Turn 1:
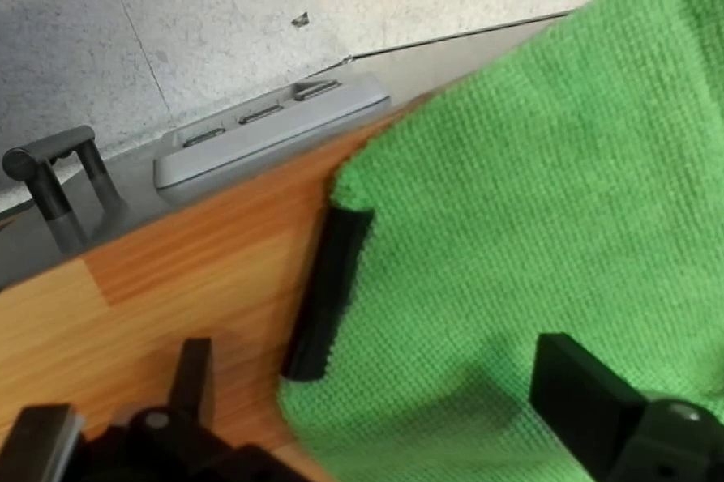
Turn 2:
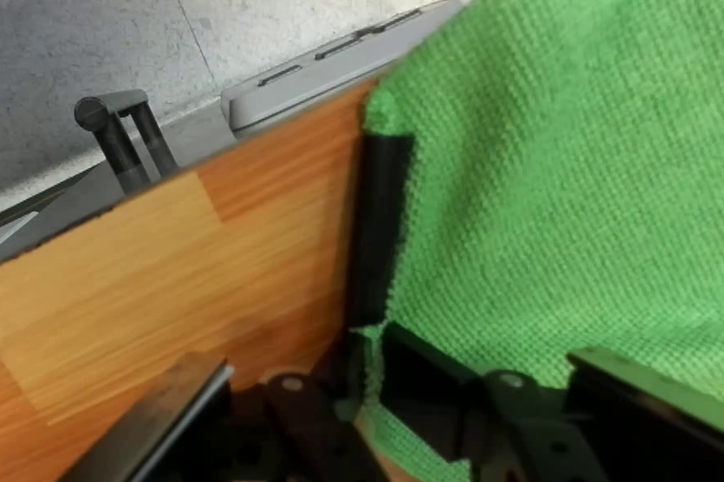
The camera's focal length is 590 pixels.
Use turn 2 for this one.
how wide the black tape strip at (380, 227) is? 0.013 m.
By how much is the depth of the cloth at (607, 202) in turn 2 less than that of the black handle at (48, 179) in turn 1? 0.158 m.
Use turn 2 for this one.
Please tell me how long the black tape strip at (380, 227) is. 0.050 m.
